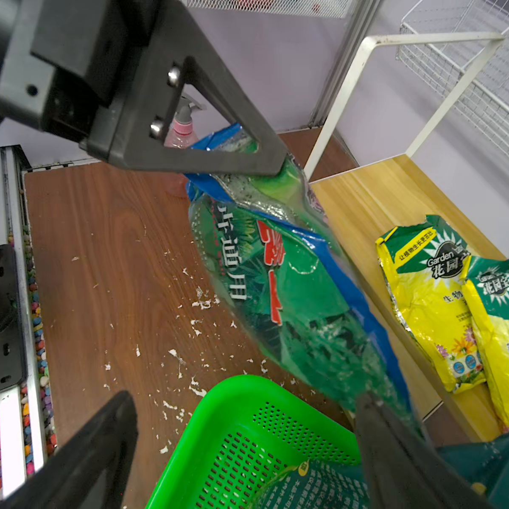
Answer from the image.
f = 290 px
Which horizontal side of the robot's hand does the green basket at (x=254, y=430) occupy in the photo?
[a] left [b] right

b

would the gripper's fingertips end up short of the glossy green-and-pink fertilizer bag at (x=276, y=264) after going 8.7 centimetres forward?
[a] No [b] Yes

a

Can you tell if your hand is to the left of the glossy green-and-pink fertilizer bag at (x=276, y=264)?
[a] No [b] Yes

b

